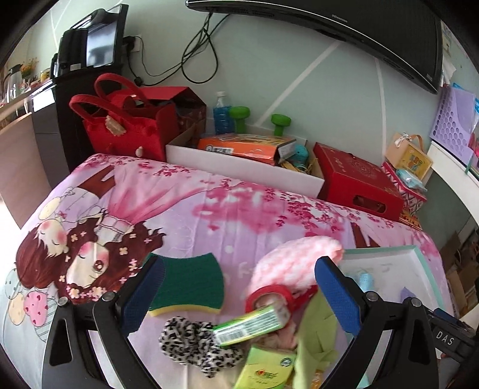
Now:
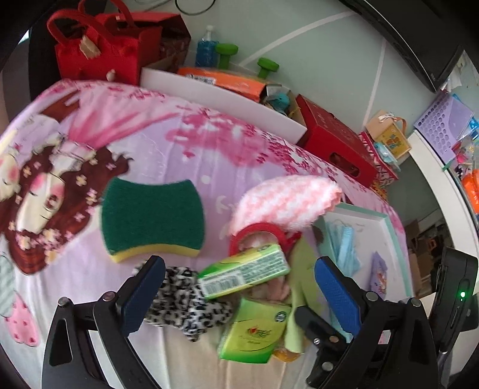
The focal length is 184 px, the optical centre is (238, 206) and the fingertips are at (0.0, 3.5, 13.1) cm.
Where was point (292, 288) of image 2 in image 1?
[298, 338]
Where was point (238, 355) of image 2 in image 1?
out of view
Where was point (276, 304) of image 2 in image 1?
[282, 351]
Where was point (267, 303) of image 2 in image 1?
[274, 350]
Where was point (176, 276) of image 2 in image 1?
[200, 329]
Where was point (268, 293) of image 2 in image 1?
[279, 343]
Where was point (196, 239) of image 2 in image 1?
[216, 301]
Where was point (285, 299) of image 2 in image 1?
[295, 347]
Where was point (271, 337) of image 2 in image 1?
[278, 379]
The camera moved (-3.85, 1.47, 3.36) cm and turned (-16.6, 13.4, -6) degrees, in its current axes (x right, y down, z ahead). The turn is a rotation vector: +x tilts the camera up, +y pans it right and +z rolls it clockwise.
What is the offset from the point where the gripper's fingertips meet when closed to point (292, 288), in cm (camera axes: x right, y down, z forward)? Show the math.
In image 1: (298, 338)
Lens distortion: too large to triangulate
Depth by eye ~ 15.4 cm
Right of the camera ~ 5.0 cm
Down from the camera ~ 7.6 cm
Offset = (right, down, depth) - fingertips = (5.0, 7.6, 15.4) - (0.0, 3.5, 13.1) = (5.0, 4.1, 2.3) cm
Is that point where the fingertips would close? no
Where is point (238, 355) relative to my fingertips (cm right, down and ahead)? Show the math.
In image 1: out of view, so can't triangulate
Depth by eye ~ 11.8 cm
Right of the camera ~ 0.0 cm
Down from the camera ~ 12.7 cm
Offset = (right, down, depth) - fingertips = (0.0, 12.7, 11.8) - (0.0, 3.5, 13.1) = (0.0, 9.2, -1.3) cm
Is that point where the fingertips would close? no
